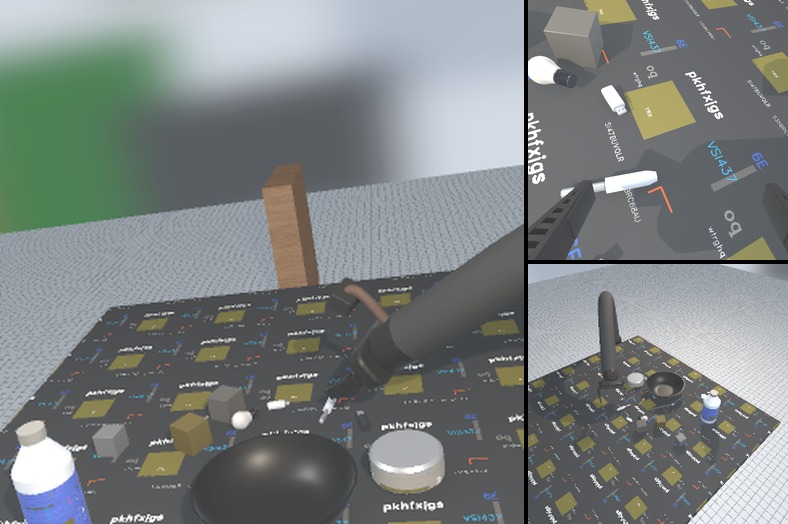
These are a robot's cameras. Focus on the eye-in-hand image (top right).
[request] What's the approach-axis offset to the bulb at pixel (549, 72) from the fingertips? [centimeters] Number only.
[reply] 8.5
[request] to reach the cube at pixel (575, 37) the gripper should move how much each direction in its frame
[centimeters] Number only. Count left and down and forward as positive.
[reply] (9.1, -7.9, 10.1)
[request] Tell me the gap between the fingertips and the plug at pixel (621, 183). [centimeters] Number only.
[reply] 4.9
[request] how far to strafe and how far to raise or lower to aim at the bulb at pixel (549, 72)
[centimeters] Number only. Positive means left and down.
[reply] (11.1, -5.1)
